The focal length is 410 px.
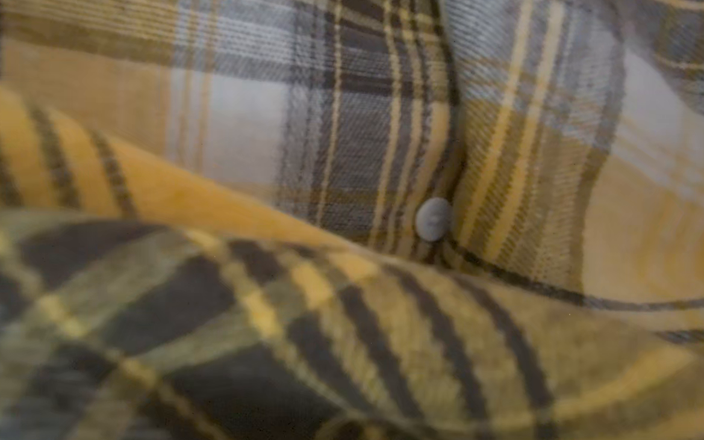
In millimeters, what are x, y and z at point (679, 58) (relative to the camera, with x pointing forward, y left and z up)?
(125, -83, 38)

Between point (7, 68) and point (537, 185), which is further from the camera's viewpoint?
point (537, 185)

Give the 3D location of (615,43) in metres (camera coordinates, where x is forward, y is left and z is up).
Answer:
(0.108, -0.059, 0.037)

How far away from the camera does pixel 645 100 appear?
0.112 metres

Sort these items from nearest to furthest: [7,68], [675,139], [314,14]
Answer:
1. [7,68]
2. [314,14]
3. [675,139]

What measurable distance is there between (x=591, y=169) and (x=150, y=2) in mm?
102

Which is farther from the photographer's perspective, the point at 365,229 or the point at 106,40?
the point at 365,229

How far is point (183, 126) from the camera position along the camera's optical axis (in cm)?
7.6

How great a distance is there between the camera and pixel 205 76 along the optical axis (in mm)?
78

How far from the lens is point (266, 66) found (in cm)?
8.2

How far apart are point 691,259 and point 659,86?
42mm

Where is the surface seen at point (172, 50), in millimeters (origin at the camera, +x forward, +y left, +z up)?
(75, 35, 30)

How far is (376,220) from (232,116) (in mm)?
39

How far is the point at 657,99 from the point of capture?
0.377 feet

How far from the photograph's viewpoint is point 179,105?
7.6cm

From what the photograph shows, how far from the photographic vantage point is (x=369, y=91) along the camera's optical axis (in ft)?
0.299

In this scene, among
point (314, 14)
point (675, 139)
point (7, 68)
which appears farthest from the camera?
point (675, 139)

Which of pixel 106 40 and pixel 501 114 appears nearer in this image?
pixel 106 40

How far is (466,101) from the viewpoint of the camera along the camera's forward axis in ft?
0.323

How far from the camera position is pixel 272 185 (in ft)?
0.278

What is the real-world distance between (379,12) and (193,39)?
0.041 metres

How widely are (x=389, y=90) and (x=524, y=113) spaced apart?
3.0 cm
